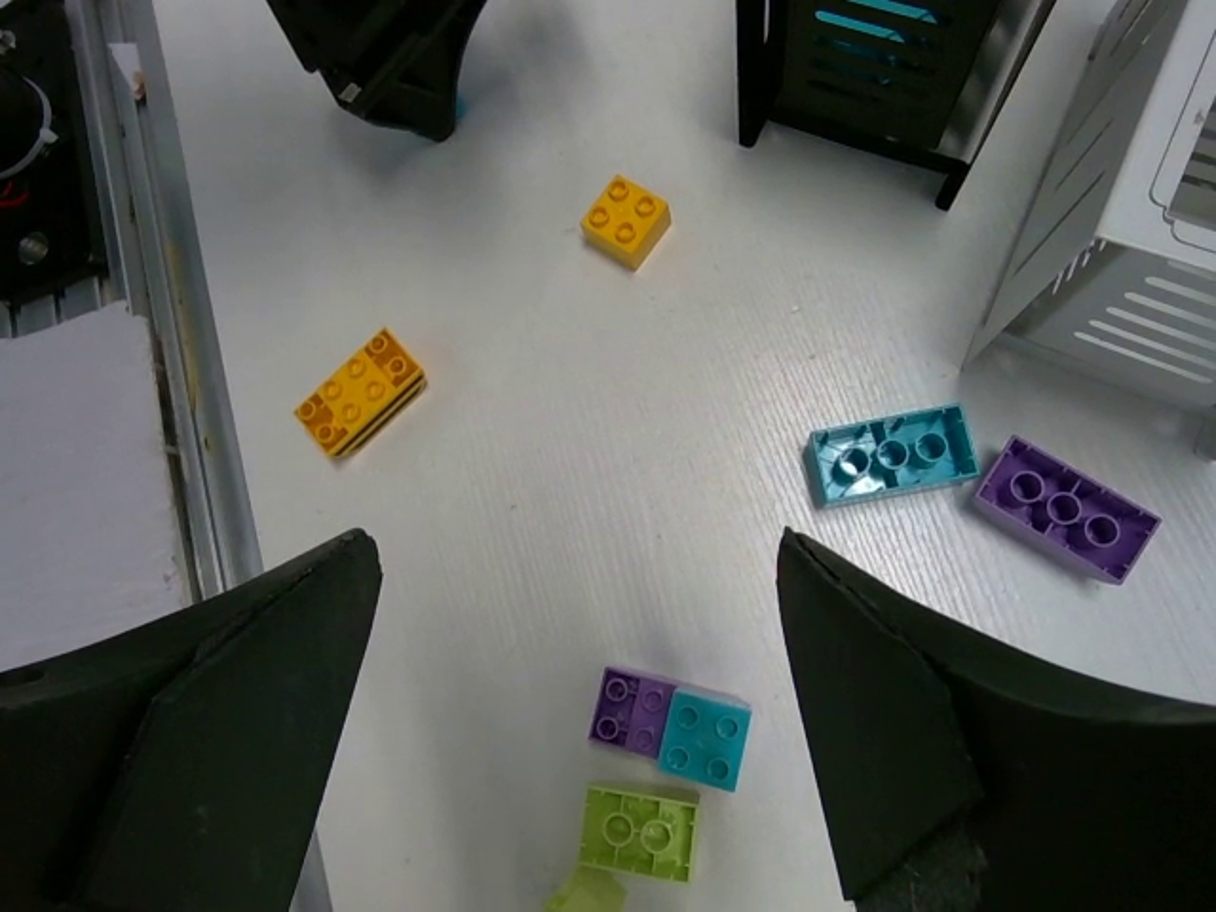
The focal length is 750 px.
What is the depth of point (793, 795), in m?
0.316
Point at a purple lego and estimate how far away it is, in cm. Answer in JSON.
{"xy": [1032, 493], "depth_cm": 30.6}
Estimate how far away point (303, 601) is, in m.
0.114
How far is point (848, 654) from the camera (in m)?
0.108
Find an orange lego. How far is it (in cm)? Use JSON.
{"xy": [382, 379], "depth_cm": 36.5}
